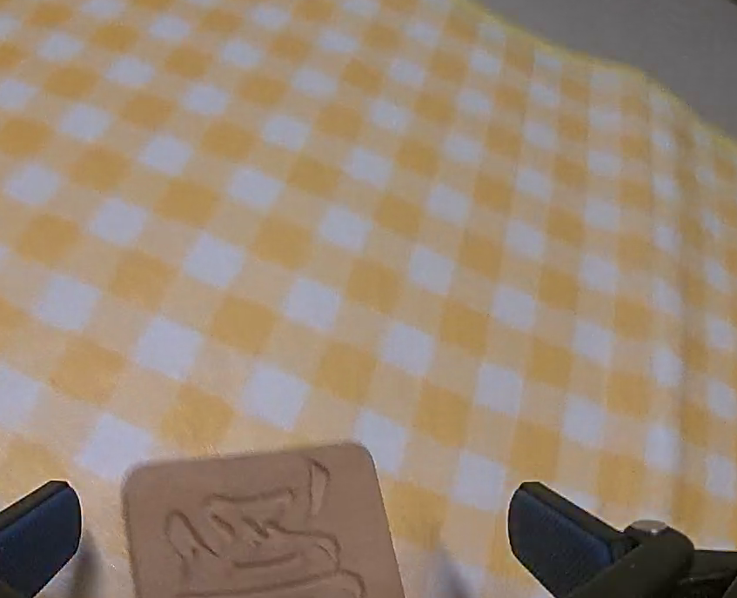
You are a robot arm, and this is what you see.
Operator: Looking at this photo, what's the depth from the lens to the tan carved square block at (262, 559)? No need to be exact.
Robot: 16 cm
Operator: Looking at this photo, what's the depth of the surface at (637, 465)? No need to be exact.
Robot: 24 cm
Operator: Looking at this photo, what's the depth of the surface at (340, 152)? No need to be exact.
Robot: 28 cm
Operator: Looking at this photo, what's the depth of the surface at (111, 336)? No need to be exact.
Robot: 20 cm
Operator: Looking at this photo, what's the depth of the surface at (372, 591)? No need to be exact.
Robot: 17 cm
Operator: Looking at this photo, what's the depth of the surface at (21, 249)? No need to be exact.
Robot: 20 cm
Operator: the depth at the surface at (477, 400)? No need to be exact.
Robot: 23 cm
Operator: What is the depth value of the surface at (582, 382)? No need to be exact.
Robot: 25 cm
